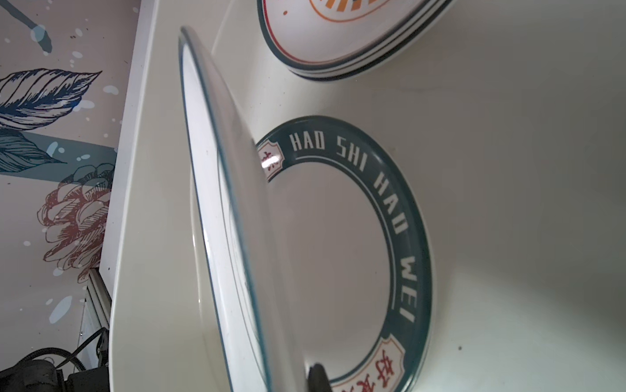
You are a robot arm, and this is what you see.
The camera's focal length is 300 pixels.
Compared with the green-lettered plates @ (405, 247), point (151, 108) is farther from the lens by 7.7 cm.
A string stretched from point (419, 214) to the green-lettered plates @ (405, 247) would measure 1.8 cm.
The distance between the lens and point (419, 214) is 13.4 cm.
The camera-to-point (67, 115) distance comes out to 58.1 cm.
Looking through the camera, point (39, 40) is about 52.9 cm away.
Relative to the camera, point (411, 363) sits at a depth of 13.2 cm.
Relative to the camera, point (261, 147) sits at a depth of 22.1 cm.
